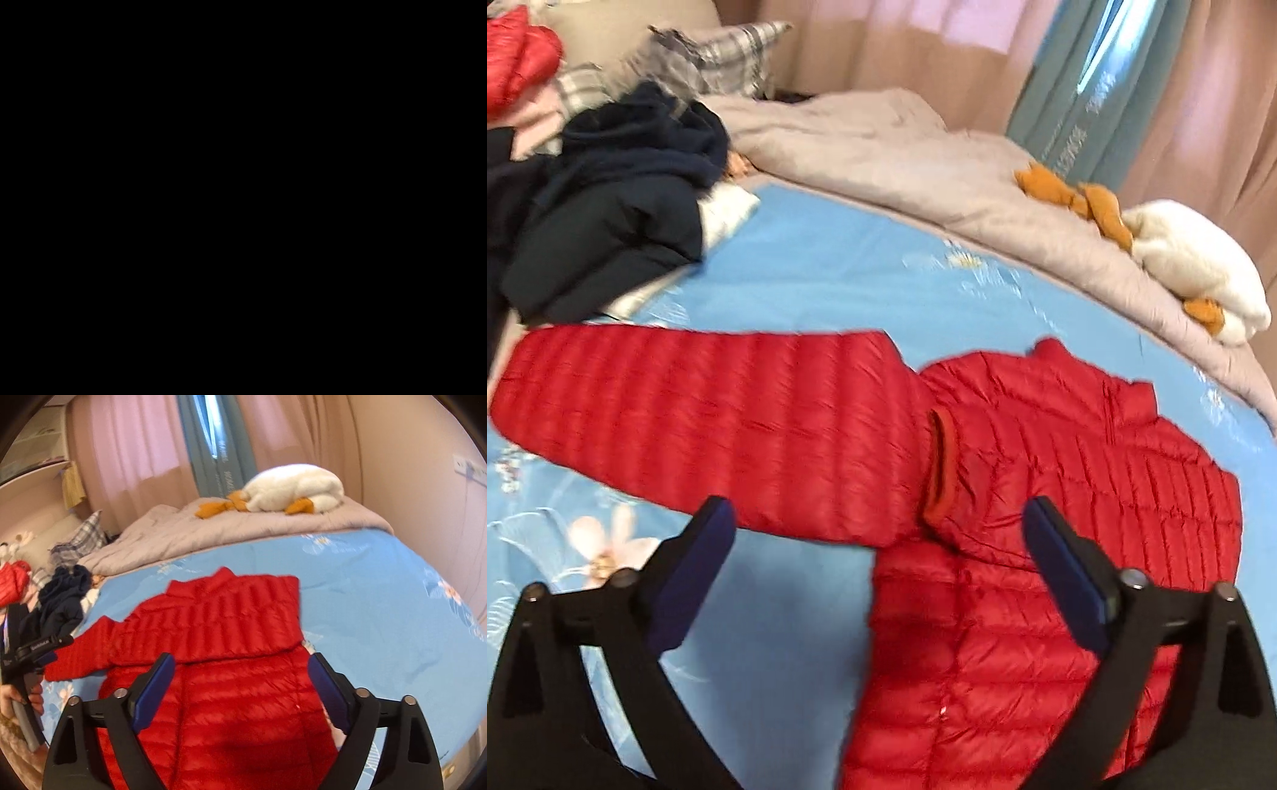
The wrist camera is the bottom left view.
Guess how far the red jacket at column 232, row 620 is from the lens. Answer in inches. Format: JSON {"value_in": 13.2}
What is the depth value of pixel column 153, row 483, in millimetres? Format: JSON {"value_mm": 1132}
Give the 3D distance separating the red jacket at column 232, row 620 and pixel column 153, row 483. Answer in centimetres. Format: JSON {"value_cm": 143.3}
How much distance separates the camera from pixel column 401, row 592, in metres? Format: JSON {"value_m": 0.337}
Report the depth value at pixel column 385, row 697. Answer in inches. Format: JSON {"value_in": 7.7}
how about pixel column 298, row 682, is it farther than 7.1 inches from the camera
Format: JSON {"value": true}
